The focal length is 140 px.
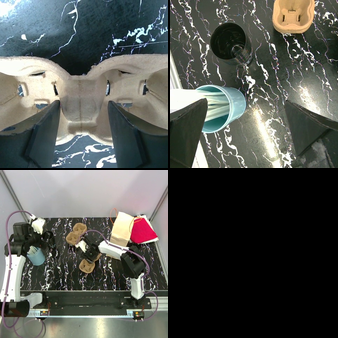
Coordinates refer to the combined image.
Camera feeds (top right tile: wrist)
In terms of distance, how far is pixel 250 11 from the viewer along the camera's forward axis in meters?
0.456

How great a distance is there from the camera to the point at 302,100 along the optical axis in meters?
0.412

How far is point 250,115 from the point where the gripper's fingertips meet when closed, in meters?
0.294

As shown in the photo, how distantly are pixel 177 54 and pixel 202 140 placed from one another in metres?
0.318

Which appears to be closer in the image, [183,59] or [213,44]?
[213,44]

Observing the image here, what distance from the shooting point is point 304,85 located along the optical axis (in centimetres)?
41.4

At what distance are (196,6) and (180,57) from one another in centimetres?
19.7

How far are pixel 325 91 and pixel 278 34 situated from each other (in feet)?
0.737

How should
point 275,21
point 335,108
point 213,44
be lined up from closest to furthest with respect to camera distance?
1. point 213,44
2. point 275,21
3. point 335,108

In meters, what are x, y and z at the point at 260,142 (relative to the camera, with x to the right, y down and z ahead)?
(0.021, 0.182, 0.421)

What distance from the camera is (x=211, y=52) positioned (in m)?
0.467

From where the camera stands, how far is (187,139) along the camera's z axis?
10.0 centimetres

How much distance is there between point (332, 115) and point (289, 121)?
12.80 inches

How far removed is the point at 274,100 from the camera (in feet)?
1.391

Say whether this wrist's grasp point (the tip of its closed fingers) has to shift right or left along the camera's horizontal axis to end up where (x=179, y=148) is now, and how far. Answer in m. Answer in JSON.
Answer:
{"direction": "left", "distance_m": 0.041}

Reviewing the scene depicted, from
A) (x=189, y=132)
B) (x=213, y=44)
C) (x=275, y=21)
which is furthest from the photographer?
(x=275, y=21)

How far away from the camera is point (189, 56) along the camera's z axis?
47.8 centimetres

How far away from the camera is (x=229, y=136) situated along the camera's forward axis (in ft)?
1.432

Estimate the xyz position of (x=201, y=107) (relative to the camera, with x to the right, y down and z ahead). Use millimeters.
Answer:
(-51, 22, 129)

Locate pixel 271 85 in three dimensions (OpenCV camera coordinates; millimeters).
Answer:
(54, 4, 429)

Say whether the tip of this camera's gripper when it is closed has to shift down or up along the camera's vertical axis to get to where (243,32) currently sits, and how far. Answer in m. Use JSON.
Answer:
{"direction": "up", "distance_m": 0.141}

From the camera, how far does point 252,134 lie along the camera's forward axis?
16.78 inches

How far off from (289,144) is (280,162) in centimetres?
6.1

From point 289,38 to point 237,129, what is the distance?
0.332 m

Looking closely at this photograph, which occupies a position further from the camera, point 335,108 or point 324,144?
point 335,108

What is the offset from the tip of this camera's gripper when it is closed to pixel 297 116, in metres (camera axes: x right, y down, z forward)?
(0.045, 0.006, -0.034)
